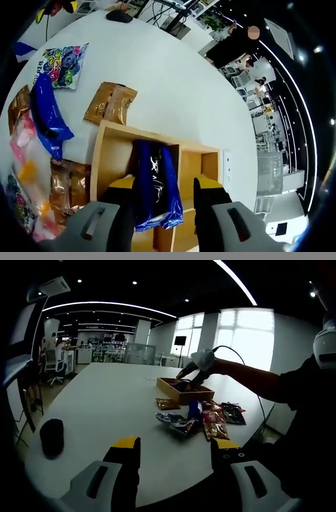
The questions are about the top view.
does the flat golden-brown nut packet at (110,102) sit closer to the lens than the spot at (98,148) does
No.
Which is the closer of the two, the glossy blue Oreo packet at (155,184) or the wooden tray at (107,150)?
The glossy blue Oreo packet.
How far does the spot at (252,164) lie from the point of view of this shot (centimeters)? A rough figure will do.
47 cm.
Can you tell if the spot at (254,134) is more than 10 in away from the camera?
Yes.
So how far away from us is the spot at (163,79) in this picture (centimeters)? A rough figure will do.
23 cm.
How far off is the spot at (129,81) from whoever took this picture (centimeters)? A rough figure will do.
18 cm.
